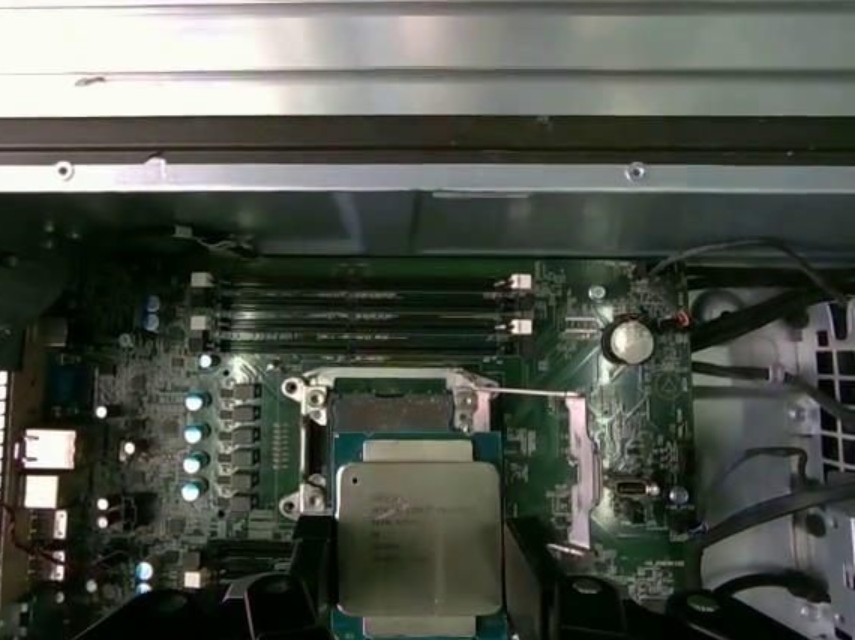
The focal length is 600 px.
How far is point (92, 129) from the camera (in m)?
0.144
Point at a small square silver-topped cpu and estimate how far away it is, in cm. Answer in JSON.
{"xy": [420, 522], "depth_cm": 14.6}
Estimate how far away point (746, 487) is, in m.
0.286
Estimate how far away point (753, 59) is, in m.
0.312
